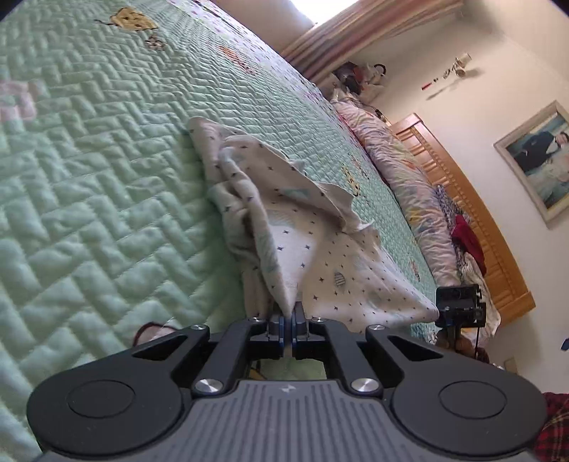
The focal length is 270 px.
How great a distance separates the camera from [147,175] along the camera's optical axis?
0.151 m

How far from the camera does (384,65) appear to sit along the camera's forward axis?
2.221 meters

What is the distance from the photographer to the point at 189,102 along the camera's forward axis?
0.782 feet

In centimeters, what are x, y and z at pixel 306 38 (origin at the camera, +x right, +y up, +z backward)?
(16.3, 185.1, -183.8)

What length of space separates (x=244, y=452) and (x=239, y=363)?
1.40 inches

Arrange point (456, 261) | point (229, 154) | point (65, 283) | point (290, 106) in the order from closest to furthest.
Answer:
point (65, 283) → point (229, 154) → point (290, 106) → point (456, 261)

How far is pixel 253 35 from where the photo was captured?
103.1 centimetres

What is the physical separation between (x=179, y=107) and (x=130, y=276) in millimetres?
188

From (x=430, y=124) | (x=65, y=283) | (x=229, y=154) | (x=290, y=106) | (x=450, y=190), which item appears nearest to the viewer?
(x=65, y=283)

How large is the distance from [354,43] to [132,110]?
262.0 centimetres

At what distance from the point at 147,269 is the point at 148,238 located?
1.9cm

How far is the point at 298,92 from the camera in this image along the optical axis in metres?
0.868

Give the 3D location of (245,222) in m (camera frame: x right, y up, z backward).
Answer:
(-0.028, 0.016, -0.177)

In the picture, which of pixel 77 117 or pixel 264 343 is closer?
pixel 264 343

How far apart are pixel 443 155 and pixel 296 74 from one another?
4.108 feet

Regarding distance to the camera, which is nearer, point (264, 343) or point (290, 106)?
point (264, 343)

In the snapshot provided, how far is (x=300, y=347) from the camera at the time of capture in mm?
99

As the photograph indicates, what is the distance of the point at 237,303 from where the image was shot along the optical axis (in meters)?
0.161

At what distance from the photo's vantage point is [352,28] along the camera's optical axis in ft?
5.834

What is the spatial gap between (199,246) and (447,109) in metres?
2.503

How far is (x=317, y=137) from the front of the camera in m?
0.623

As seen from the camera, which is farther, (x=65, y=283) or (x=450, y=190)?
(x=450, y=190)

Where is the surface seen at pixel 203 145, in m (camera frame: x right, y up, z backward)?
(-0.068, 0.082, -0.198)
